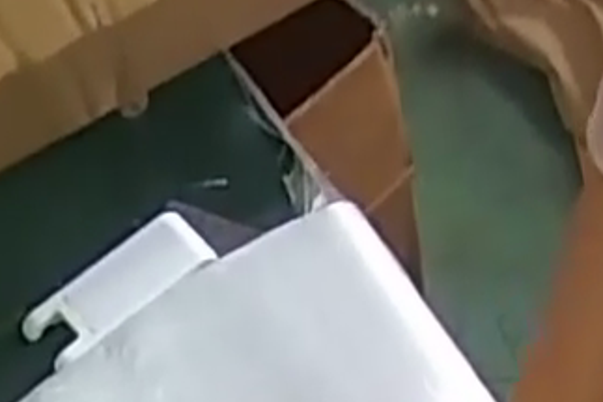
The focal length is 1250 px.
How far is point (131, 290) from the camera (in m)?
0.677
